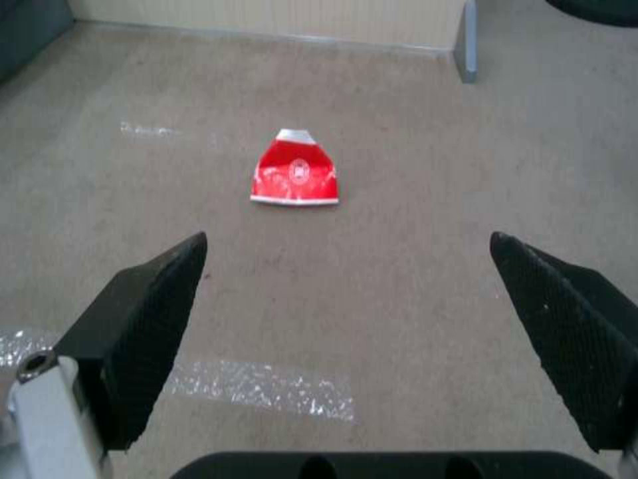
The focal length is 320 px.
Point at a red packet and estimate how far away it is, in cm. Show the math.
Pixel: (296, 173)
Opposite edges: (257, 165), (335, 170)
Size in the image = √((335 − 257)² + (170 − 165)²) = 78 px
Actual size ≈ 14.9 cm
Distance from the camera = focal length × actual size ÷ size in the image = 320 × 14.9 ÷ 78 = 61.1 cm
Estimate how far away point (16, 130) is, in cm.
72.4
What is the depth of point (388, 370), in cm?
42.5
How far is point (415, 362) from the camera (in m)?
0.433
